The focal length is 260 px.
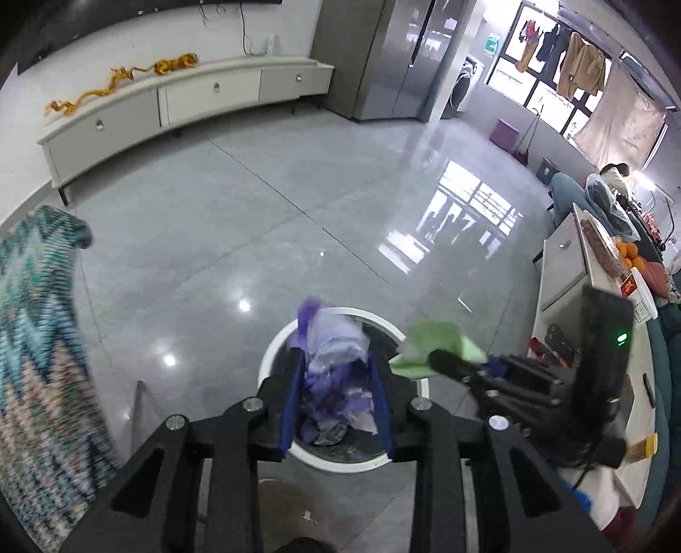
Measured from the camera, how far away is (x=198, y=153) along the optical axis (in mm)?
1042

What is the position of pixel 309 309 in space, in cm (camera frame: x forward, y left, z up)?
(13.4, 1.4, -1.2)

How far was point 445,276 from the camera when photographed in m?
0.904

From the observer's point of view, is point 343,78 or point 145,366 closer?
point 145,366

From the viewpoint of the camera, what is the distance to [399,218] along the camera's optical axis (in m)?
1.033

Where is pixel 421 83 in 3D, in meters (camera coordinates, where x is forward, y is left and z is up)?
(1.627, -0.710, 1.714)

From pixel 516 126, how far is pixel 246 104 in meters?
3.225

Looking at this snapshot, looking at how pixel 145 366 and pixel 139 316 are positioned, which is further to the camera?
pixel 139 316

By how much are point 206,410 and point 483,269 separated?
3.634 ft

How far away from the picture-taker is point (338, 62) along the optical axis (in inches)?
52.12

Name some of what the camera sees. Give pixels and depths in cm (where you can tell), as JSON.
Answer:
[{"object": "long white TV cabinet", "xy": [192, 98], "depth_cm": 92.0}, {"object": "person", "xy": [612, 175]}, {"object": "grey fridge", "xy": [382, 55]}, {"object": "crumpled purple plastic wrapper", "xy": [336, 345], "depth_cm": 11.2}, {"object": "white table", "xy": [566, 263]}, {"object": "zigzag teal rug", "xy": [34, 340]}]

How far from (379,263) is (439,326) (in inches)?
27.26

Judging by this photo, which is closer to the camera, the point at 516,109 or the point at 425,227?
the point at 425,227

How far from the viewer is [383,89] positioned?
4.736 ft

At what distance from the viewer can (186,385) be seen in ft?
1.693

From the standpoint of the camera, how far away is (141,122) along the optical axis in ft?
2.628

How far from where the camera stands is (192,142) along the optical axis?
1098 millimetres

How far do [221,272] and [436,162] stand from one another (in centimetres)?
150.2
